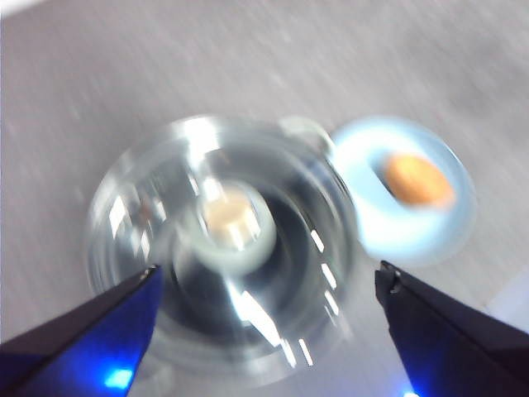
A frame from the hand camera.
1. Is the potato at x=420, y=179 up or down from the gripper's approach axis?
Down
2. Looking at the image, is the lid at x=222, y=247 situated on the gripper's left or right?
Left
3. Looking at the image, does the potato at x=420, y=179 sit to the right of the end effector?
Yes
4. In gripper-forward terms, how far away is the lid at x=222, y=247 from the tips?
149 mm
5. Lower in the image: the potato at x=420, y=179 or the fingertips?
The fingertips
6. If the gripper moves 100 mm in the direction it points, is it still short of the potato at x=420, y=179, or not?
Yes
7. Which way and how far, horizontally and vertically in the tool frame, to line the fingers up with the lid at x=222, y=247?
Left by 38 mm, down by 68 mm
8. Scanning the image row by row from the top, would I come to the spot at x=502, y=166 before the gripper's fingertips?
Yes
